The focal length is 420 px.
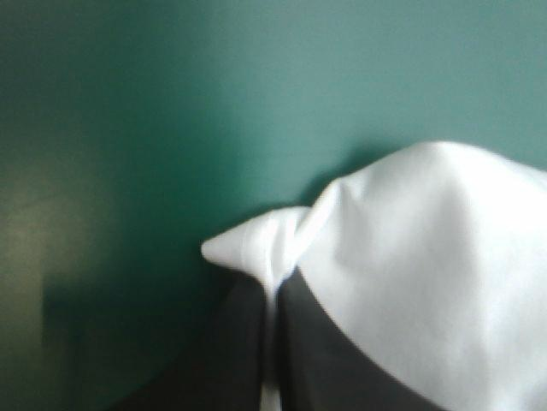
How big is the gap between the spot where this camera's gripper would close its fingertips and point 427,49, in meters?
0.082

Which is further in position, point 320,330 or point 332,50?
point 332,50

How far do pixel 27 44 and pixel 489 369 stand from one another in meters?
0.149

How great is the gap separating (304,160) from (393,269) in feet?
0.127

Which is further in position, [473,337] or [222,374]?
[473,337]

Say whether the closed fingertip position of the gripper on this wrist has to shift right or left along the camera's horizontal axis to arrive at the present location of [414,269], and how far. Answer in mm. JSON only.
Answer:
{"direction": "right", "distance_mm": 38}

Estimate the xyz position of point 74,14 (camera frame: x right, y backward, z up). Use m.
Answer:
(-0.048, -0.106, 0.042)

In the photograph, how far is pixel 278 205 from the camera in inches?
4.66

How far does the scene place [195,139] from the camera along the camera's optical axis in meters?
0.113

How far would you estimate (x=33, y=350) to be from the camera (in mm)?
112

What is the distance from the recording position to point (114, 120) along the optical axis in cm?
10.9

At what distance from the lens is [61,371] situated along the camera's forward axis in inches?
4.45

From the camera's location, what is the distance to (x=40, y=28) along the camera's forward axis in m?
0.104

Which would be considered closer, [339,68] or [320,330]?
[320,330]

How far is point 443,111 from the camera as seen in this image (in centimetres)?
12.3

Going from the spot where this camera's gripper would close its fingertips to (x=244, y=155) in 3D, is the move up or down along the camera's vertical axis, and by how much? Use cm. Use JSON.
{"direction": "up", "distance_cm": 4.0}

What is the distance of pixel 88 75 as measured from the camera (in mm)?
107

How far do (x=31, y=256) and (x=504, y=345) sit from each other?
0.131 m

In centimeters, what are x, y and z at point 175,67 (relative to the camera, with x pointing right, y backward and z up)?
(-2.5, -11.0, 3.1)

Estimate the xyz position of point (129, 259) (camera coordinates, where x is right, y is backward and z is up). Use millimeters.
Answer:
(-38, -114, -20)

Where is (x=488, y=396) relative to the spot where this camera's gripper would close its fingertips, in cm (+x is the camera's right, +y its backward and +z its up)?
(6.0, 0.0, -2.8)

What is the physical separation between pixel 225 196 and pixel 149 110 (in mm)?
30

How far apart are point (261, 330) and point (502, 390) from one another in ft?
0.260

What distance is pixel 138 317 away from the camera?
115 mm
